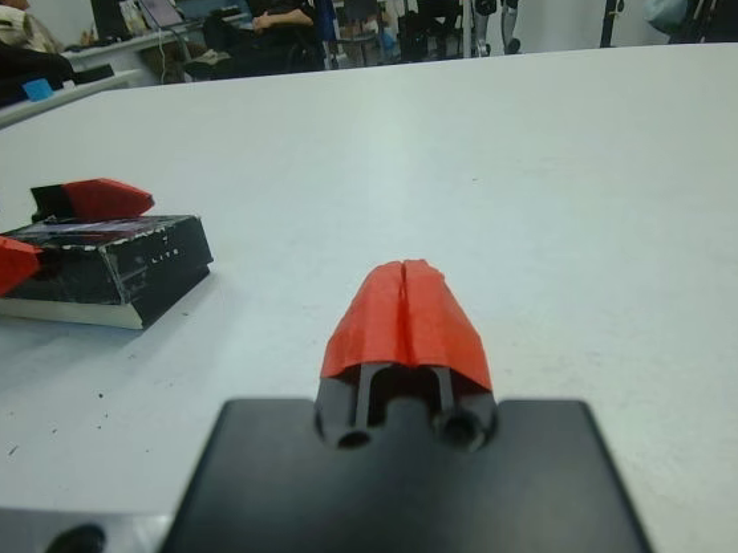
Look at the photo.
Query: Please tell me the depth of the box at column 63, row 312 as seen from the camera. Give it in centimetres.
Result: 18.6
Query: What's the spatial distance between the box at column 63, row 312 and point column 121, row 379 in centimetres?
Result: 5.7
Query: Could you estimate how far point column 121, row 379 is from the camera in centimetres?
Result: 15.6
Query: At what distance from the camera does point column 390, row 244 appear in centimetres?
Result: 21.1
